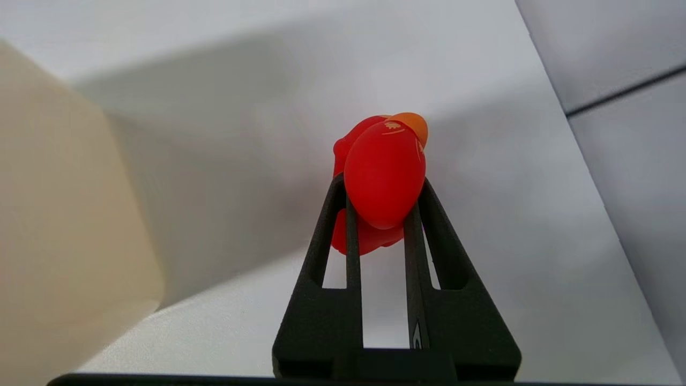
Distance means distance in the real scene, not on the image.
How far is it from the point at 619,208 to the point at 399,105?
0.149 meters

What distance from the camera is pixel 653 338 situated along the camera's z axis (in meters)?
0.210

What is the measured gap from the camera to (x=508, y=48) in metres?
0.221

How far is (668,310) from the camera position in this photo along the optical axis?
0.668 feet

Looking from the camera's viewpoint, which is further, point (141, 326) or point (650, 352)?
point (650, 352)

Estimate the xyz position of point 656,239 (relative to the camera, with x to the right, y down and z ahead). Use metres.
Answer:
(0.178, 0.025, 0.196)

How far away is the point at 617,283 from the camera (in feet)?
0.692

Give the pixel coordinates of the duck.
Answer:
(381,182)

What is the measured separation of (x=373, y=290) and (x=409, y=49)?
0.457 ft

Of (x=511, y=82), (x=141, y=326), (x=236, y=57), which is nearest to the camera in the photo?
(x=141, y=326)

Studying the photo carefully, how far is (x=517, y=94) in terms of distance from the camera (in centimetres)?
21.7

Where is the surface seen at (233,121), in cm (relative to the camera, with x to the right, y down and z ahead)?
(-5.5, -3.7, 17.2)

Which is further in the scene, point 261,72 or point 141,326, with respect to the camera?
point 261,72

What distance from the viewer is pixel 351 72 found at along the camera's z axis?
0.629ft

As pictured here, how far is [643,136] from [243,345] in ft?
0.757

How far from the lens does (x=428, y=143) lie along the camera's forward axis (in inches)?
7.76

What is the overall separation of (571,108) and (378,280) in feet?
0.538

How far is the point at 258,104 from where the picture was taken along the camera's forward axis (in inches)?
6.96
